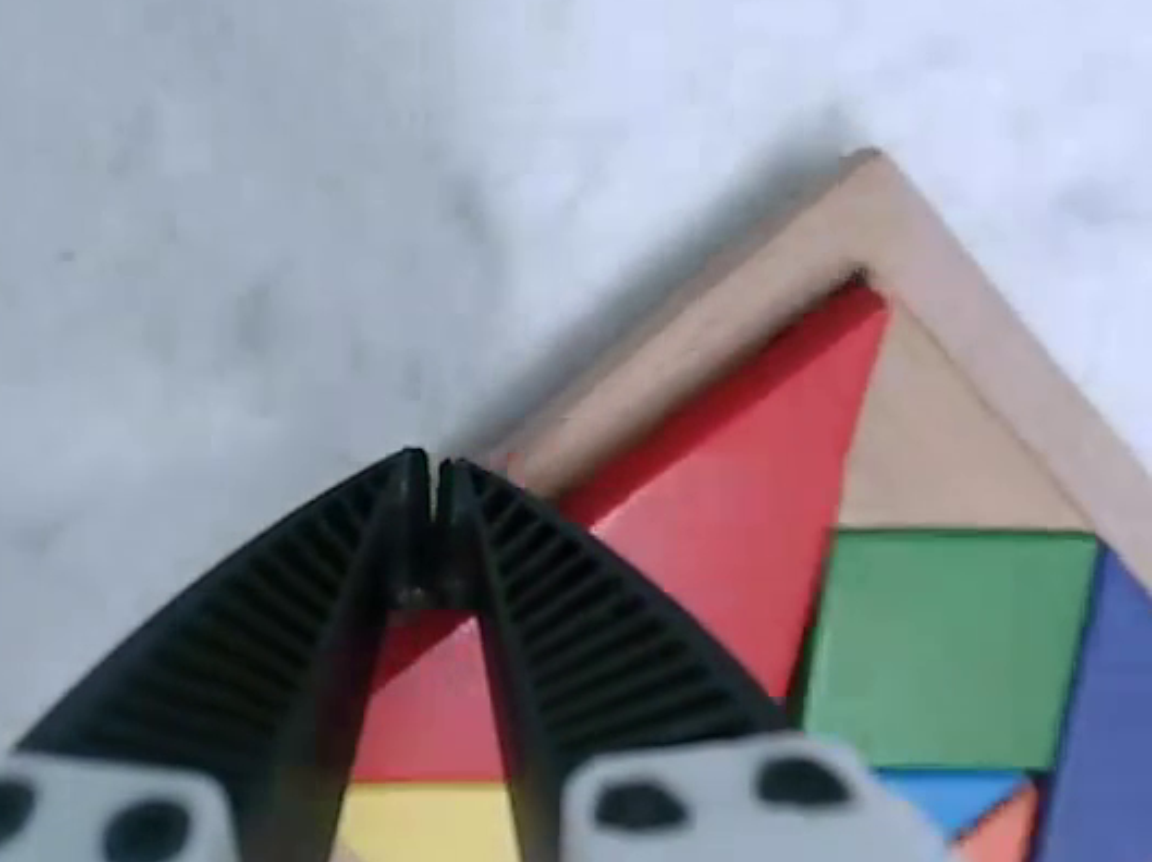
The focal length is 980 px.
Input: Is the green square @ (952, 641) more than 0.68 in in width?
Options: Yes | No
Output: Yes
Input: What is the depth value of the red triangle @ (730, 490)?
Options: 5 in | 8 in | 3 in | 2 in
Output: 5 in
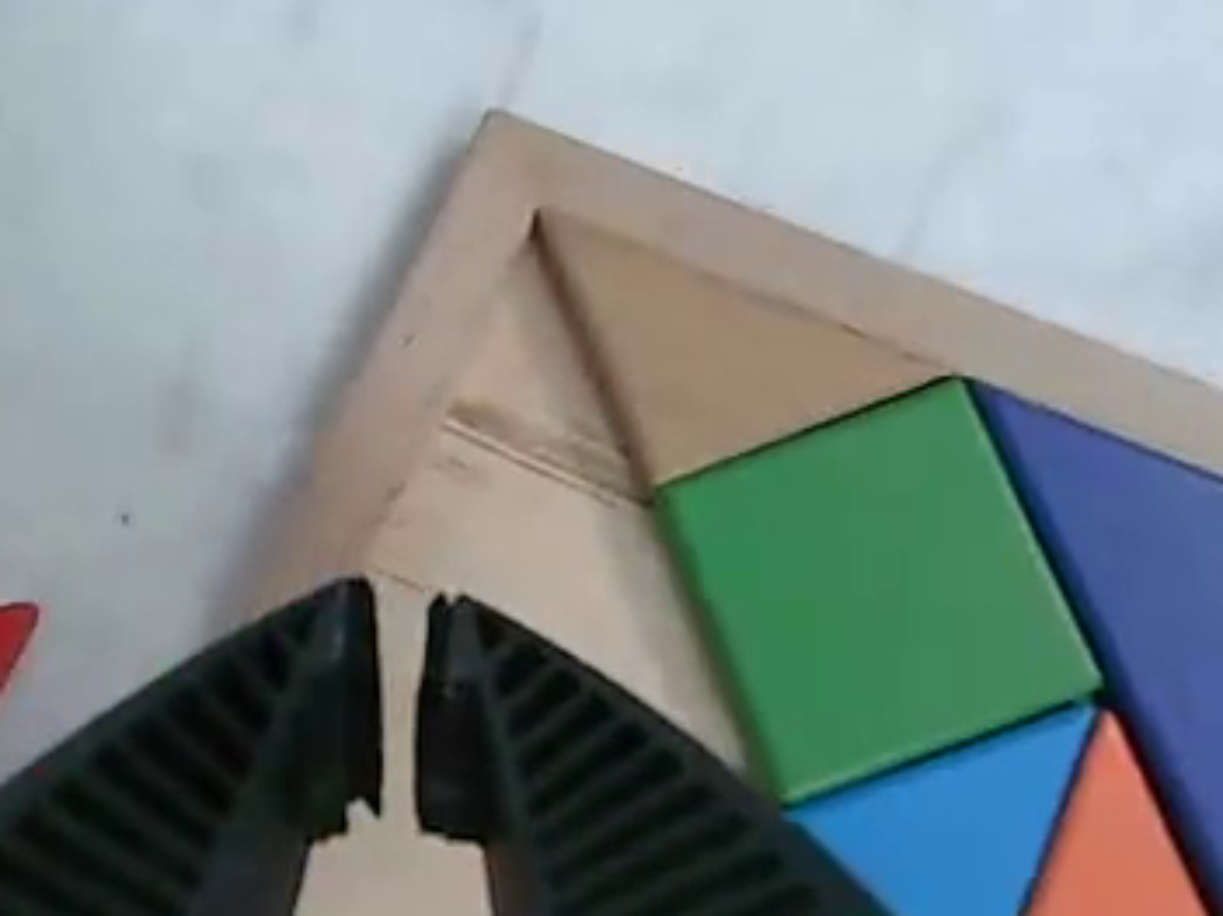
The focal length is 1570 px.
Input: What is the depth value of the tray @ (472, 475)?
Options: 11 in | 26 in | 17 in | 7 in
Output: 7 in
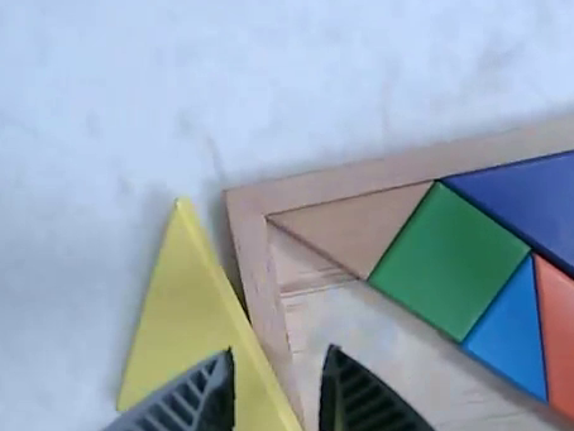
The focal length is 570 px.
Input: What is the depth value of the dark blue triangle @ (553, 212)?
Options: 13 in | 9 in | 19 in | 6 in
Output: 6 in
